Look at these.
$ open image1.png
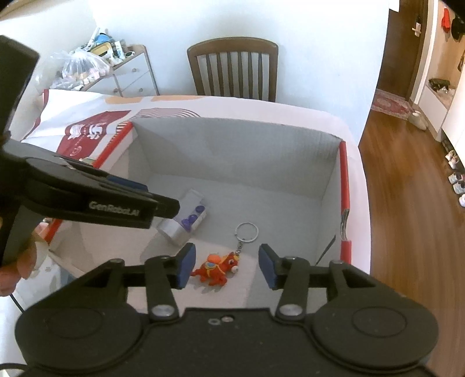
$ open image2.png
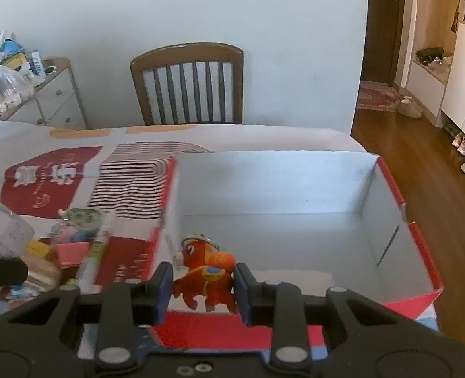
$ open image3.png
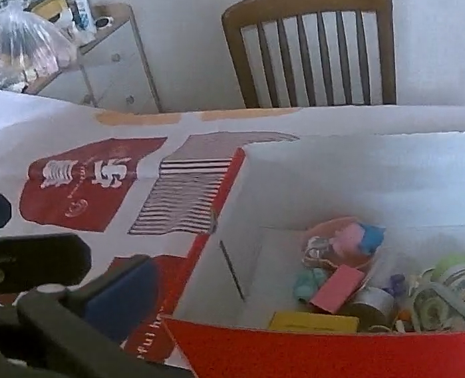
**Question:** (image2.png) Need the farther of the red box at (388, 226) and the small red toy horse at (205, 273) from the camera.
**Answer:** The red box.

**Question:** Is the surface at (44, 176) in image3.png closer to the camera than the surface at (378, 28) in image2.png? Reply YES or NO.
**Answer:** YES.

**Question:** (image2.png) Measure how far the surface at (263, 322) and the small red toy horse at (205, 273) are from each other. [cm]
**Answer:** 4.7cm.

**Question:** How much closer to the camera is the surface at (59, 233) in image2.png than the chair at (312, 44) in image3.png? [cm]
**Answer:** 92.3cm.

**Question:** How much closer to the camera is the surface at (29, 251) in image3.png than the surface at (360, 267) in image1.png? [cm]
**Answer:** 5.8cm.

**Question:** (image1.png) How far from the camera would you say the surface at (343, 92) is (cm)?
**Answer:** 90.8cm.

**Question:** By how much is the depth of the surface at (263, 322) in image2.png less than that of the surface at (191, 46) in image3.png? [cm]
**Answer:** 134.0cm.

